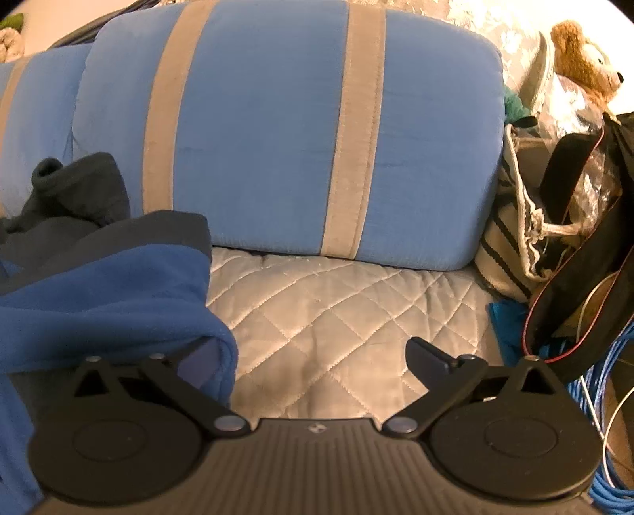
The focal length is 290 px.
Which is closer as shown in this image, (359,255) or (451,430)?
(451,430)

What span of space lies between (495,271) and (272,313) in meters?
0.27

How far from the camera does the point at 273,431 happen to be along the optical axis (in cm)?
5.4

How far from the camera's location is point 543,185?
273 mm

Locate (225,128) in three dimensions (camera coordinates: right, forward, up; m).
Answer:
(-0.094, 0.276, 0.147)

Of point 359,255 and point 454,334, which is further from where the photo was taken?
point 359,255

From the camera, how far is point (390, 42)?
0.806ft

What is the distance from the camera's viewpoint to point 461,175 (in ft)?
0.96

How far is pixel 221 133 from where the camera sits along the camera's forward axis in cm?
27.7

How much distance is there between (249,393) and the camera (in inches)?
8.38

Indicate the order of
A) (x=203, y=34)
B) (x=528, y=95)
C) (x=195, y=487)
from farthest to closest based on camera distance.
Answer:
(x=528, y=95) > (x=203, y=34) > (x=195, y=487)

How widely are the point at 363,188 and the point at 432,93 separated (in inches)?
5.36

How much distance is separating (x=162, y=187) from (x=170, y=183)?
0.01 m

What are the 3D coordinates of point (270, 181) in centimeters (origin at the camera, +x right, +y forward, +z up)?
(-4.7, 30.0, 9.1)

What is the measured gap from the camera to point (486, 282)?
33.1cm

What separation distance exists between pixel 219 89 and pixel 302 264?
0.709ft

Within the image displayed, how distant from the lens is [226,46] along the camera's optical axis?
0.24m

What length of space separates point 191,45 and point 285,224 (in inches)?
9.58

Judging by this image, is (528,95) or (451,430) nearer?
(451,430)

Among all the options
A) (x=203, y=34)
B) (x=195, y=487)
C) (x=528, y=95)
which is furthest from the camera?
(x=528, y=95)

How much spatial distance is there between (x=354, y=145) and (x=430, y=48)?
6.07 inches

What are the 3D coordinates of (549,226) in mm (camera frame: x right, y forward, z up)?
(264, 255, 47)

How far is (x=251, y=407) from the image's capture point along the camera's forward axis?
0.20m
